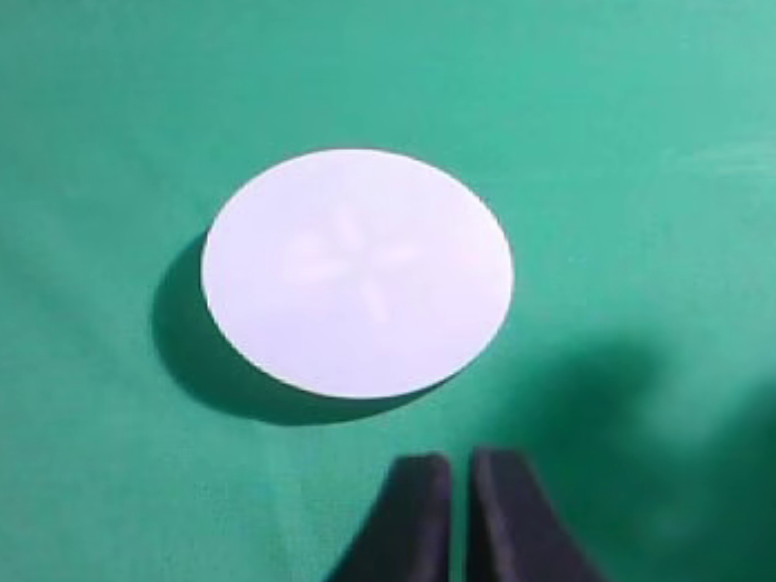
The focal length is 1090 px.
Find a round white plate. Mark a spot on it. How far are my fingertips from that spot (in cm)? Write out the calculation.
Where the fingertips would meet: at (465, 537), depth ≈ 12.0 cm
Round white plate: at (357, 273), depth ≈ 42.0 cm
Forward = object depth − fingertip depth = 42.0 − 12.0 = 30.0 cm
Right of the fingertips ≈ -3.6 cm
Down from the fingertips ≈ -2.2 cm
Distance = √(forward² + right² + down²) = √(30.0² + (-3.6)² + (-2.2)²) = 30.3 cm
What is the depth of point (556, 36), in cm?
51.7
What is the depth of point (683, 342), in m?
0.402
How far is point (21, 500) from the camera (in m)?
0.371
